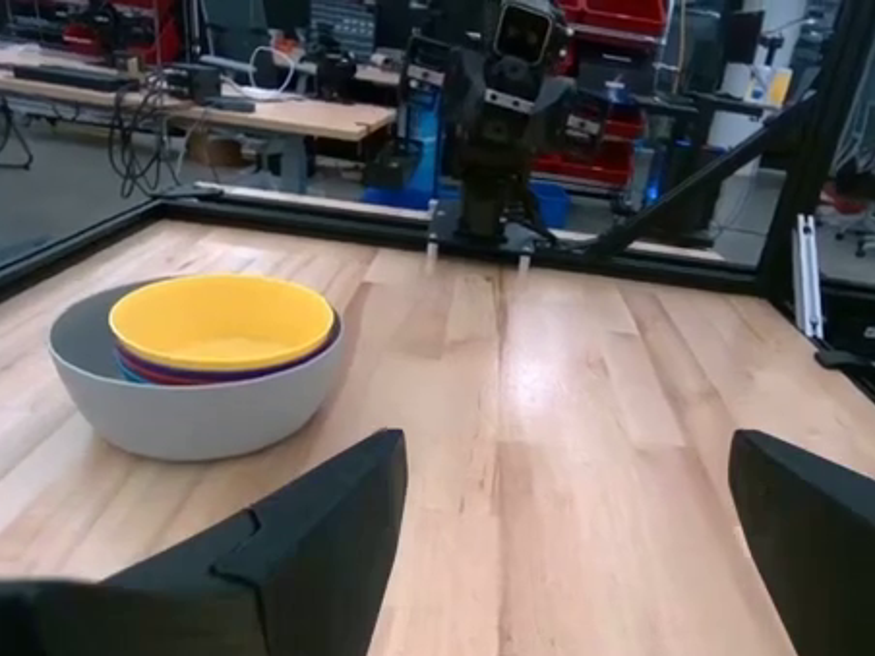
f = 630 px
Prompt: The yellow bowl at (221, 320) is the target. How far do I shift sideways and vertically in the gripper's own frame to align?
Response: 21.6 centimetres left, 6.8 centimetres down

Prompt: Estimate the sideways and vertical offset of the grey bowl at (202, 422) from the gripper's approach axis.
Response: 18.5 centimetres left, 9.7 centimetres down

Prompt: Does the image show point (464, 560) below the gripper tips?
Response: yep

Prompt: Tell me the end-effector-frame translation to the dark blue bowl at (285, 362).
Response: 14.3 centimetres left, 7.0 centimetres down, 23.8 centimetres forward

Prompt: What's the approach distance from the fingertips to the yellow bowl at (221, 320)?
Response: 31.9 centimetres

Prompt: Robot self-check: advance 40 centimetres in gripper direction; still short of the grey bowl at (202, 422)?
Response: nope

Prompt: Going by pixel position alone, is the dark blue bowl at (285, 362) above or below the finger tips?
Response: above

